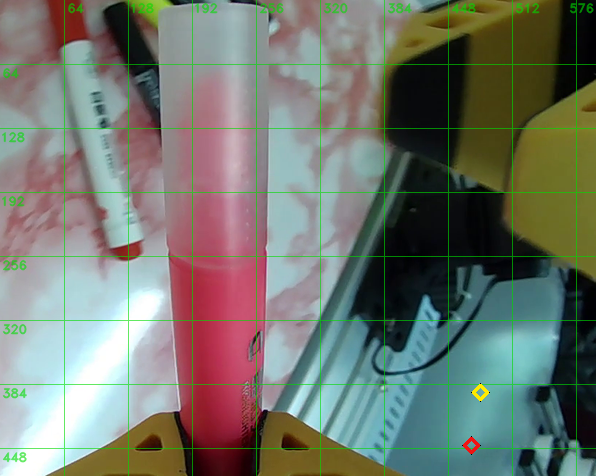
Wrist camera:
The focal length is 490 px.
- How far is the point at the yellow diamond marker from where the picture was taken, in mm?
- 508 mm.
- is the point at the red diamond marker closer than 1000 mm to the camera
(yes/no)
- Yes.
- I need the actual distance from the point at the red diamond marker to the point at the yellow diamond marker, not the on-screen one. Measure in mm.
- 63 mm.
